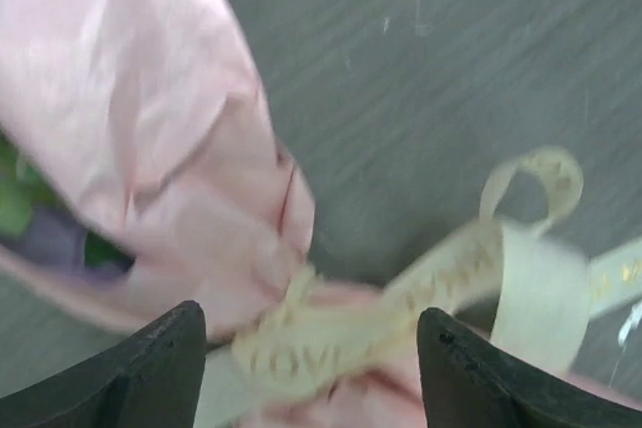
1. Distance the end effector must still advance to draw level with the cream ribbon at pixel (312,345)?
0.9 centimetres
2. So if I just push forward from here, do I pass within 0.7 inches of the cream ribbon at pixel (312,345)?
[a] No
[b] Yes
[a] No
